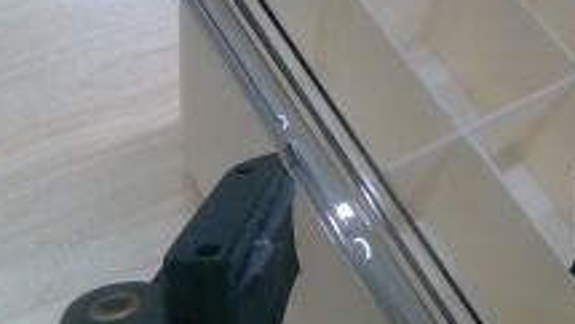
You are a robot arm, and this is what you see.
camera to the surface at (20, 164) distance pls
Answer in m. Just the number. 0.177
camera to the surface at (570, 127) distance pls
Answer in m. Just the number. 0.185
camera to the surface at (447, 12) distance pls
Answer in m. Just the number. 0.214
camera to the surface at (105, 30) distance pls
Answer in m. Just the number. 0.206
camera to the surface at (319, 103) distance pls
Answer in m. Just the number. 0.105
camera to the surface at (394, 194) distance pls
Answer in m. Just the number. 0.098
